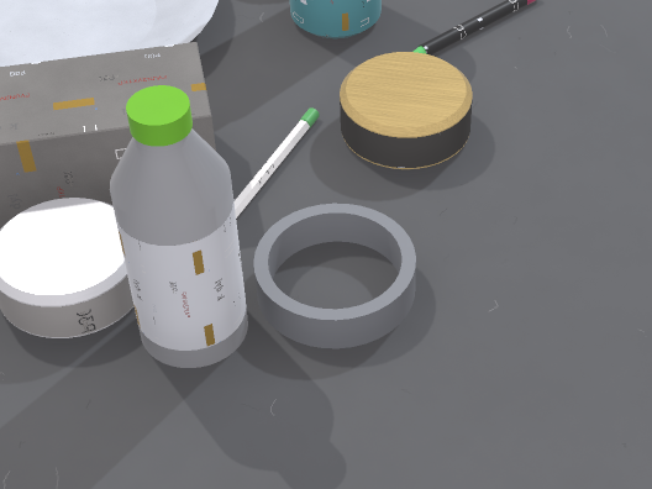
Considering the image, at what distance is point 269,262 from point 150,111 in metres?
0.155

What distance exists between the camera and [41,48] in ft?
3.004

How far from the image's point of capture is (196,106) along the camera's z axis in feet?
2.496

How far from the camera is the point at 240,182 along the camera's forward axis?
81.8 centimetres

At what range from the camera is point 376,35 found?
92.3cm

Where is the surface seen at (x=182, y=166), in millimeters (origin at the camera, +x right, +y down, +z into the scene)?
(-69, -38, 628)

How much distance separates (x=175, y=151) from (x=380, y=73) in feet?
0.802

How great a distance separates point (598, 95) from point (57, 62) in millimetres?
354

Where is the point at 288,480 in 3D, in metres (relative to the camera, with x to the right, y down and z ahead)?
(-0.019, 0.120, 0.659)

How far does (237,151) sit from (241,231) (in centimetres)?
7.4

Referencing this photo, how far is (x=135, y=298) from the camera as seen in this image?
2.276 ft

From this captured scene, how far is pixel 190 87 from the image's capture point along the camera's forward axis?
774 millimetres

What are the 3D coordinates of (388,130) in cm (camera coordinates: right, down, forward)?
(3.9, -7.1, 79.8)

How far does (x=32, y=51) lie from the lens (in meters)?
0.914

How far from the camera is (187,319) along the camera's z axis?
0.685 metres

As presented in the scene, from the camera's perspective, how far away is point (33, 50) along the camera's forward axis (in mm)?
915
